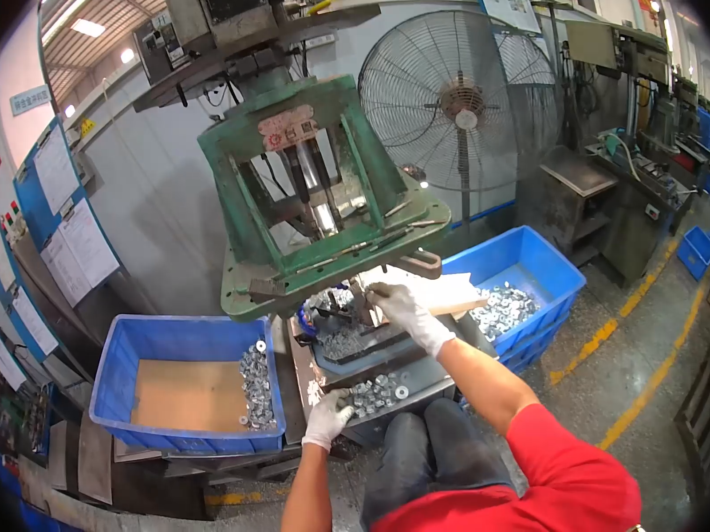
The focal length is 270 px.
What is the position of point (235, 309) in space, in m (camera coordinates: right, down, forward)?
(-0.169, 0.062, 0.358)

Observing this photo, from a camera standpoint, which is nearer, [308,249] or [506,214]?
[308,249]

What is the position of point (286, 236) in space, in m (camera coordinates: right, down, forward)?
(-0.254, -0.111, 0.985)

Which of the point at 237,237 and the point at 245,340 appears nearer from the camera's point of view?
the point at 237,237

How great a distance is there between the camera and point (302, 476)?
0.369 metres

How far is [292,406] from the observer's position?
564mm

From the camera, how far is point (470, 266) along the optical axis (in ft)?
3.218

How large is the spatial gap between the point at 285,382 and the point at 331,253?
0.405m

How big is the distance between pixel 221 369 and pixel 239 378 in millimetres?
74

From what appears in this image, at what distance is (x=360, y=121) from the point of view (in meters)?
0.333

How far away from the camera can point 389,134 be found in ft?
3.147

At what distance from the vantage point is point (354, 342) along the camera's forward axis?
0.577 metres

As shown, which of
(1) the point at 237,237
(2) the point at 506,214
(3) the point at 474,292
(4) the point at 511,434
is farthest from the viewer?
(2) the point at 506,214

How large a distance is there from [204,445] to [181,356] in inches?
12.65

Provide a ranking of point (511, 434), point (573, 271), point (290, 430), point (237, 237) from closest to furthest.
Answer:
point (511, 434), point (237, 237), point (290, 430), point (573, 271)

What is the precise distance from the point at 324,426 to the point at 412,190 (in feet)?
1.519

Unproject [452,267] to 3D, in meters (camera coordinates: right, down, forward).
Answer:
(0.361, 0.005, 0.965)

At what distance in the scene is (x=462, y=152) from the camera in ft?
3.091

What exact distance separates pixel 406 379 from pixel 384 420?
28.7 centimetres

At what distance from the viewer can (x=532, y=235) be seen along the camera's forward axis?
0.883m

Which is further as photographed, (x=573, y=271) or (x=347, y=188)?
(x=573, y=271)

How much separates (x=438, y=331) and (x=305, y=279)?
23.6cm

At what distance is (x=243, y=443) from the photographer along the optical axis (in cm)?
51.3
